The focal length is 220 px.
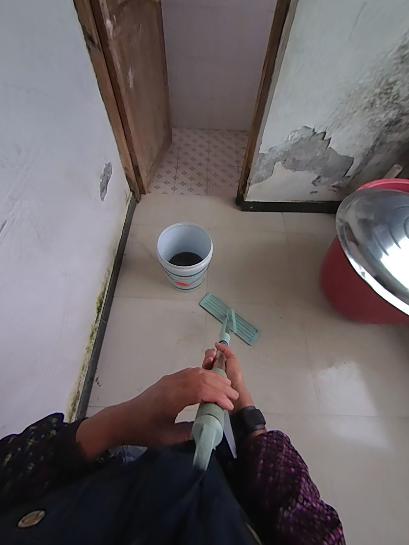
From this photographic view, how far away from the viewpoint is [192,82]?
2.032 meters

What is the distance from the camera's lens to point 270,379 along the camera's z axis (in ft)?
4.033

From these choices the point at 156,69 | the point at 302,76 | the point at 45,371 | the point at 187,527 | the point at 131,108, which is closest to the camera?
the point at 187,527

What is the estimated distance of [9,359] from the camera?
25.33 inches

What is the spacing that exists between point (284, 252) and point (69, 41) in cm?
154.0

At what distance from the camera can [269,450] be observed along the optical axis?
1.031 feet

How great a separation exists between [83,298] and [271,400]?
110.2 centimetres

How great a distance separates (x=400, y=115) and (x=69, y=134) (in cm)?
160.6

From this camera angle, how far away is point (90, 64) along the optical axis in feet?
3.236

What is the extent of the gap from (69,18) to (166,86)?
1051 mm

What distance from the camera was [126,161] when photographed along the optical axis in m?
1.491

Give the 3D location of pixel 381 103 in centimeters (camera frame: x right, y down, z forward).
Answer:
(89.1, -85.5, 113.0)

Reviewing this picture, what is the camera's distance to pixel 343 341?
1.352 meters

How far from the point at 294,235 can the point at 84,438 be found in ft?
5.559

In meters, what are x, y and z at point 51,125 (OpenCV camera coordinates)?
(-0.515, -0.494, 0.753)

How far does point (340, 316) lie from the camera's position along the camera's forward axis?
1407mm

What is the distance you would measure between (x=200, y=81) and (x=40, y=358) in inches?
96.70

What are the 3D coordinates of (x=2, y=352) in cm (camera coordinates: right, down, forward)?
(-56.5, 22.5, 62.6)

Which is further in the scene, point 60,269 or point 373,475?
point 373,475

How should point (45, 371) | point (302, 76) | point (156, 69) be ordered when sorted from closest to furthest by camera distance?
point (45, 371) < point (302, 76) < point (156, 69)

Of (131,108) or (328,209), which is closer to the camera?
(131,108)

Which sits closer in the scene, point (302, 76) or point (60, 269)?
point (60, 269)

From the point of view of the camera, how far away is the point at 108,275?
1360 millimetres
